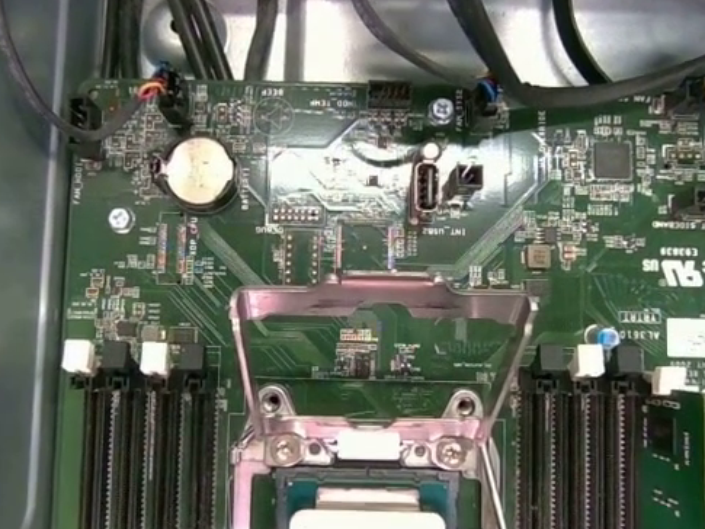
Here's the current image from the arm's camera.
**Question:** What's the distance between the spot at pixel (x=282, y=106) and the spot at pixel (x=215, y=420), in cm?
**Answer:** approx 9.5 centimeters

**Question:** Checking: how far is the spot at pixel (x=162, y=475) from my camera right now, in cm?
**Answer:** 15.8 centimeters.

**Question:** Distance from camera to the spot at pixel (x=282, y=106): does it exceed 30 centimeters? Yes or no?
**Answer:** No.

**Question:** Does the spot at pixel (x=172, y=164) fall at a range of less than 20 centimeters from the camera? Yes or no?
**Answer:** Yes.

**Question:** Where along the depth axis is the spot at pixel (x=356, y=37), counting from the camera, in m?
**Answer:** 0.195 meters or so.

